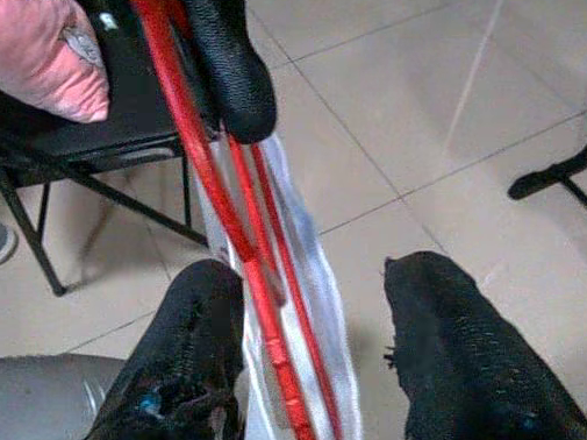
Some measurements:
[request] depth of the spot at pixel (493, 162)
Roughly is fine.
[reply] 1.09 meters
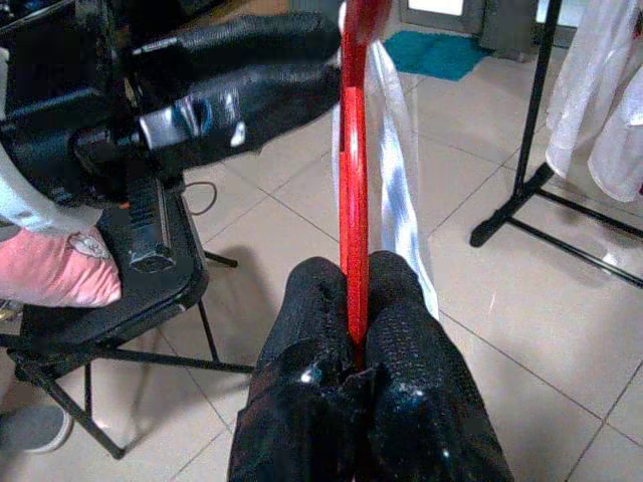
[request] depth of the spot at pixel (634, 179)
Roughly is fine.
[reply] 0.72 meters
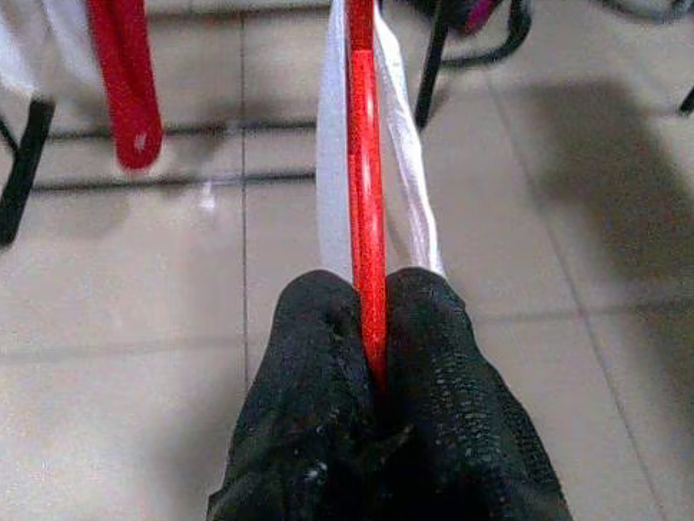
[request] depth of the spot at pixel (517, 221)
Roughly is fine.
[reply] 1.01 meters
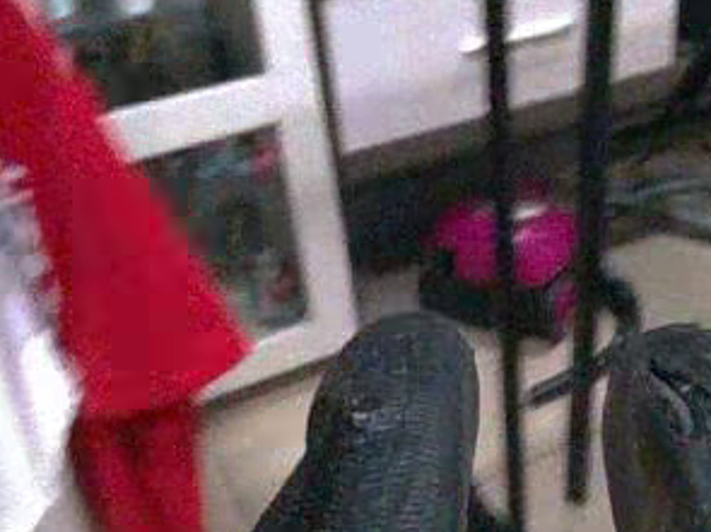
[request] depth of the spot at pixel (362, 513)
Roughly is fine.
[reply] 0.07 meters
